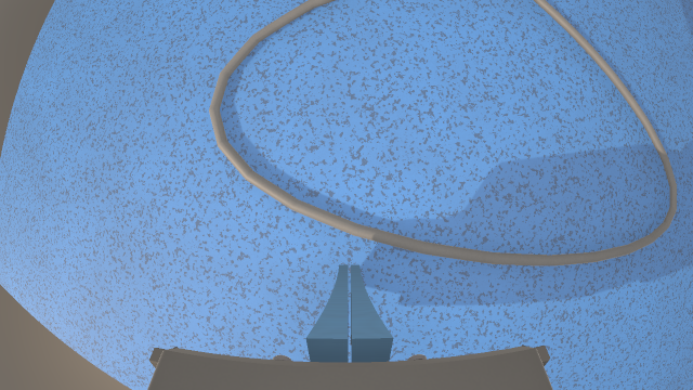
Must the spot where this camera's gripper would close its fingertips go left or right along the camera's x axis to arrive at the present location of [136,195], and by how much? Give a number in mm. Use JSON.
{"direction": "left", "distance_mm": 103}

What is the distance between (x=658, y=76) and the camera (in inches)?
4.69

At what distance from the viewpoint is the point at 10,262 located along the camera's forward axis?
0.461 feet

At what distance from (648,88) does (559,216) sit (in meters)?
0.106

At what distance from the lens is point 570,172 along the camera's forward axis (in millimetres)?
121

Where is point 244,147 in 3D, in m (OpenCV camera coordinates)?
(-0.044, -0.020, 0.131)

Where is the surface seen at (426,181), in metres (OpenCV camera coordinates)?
(0.032, -0.005, 0.126)

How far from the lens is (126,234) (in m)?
0.133

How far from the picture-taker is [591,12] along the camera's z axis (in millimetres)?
124

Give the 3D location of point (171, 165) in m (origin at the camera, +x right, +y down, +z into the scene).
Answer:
(-0.081, -0.014, 0.133)

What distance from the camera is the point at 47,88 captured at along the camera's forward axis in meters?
0.144

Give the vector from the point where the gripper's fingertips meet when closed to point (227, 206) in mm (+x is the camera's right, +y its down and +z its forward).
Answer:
(-51, -26, 9)

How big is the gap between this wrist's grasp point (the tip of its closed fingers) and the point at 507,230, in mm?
68

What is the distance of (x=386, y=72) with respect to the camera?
0.129 metres

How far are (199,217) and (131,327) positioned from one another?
0.075m

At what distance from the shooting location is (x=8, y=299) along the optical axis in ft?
2.885

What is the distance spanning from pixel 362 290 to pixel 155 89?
13.6 cm

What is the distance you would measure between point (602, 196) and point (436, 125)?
9.0 cm

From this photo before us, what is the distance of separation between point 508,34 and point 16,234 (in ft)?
1.076

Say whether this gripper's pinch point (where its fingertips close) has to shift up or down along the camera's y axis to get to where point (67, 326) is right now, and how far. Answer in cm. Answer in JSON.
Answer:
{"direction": "down", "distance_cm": 5.0}

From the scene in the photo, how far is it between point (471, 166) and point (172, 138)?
13.4 centimetres

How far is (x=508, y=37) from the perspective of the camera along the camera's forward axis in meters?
0.126
